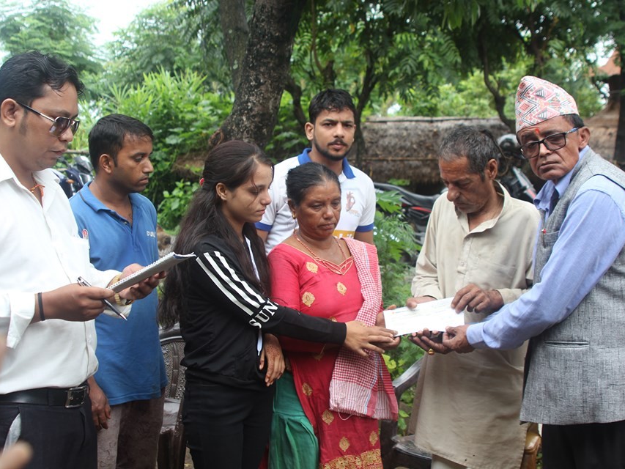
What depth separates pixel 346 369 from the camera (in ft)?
8.84

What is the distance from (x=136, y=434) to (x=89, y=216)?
1.11m

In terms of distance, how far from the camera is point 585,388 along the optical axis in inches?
87.2

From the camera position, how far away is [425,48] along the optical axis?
7.39 meters

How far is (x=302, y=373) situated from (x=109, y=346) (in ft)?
2.92

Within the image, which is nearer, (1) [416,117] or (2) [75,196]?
(2) [75,196]

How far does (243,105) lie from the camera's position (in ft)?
15.3

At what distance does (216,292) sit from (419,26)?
5.38m

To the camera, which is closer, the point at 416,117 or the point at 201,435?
the point at 201,435

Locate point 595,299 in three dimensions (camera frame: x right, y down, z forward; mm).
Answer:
(1036, 238, 2241)

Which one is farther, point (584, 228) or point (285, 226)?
point (285, 226)

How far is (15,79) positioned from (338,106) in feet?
6.32

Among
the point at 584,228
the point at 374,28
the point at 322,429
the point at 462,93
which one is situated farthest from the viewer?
the point at 462,93

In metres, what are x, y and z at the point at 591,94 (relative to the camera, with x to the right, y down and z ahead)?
(5.82, -2.91, 12.75)

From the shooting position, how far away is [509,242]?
283cm

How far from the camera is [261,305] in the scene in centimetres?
245

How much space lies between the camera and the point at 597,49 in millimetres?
9354

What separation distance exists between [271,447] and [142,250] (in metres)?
1.11

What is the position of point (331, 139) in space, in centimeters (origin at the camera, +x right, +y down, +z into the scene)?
(11, -54, 350)

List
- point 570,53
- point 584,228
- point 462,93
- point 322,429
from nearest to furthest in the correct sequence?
1. point 584,228
2. point 322,429
3. point 570,53
4. point 462,93

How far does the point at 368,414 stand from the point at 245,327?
0.68 metres

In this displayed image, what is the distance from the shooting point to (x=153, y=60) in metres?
17.0

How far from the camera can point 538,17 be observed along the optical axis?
851cm
